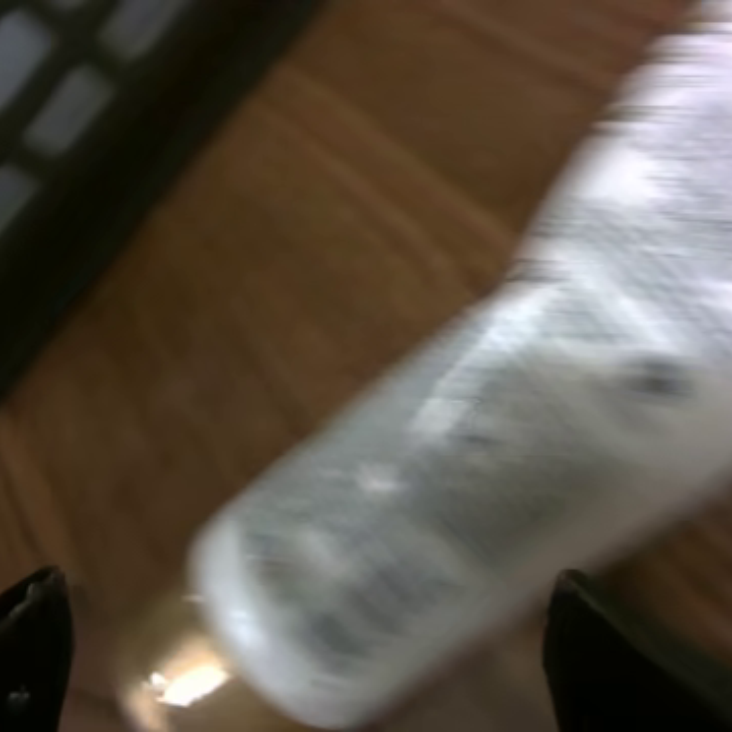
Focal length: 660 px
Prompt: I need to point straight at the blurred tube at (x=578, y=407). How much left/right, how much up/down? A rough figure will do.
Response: right 4 centimeters, up 2 centimeters

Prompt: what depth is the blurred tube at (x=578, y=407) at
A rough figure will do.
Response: approximately 11 centimeters

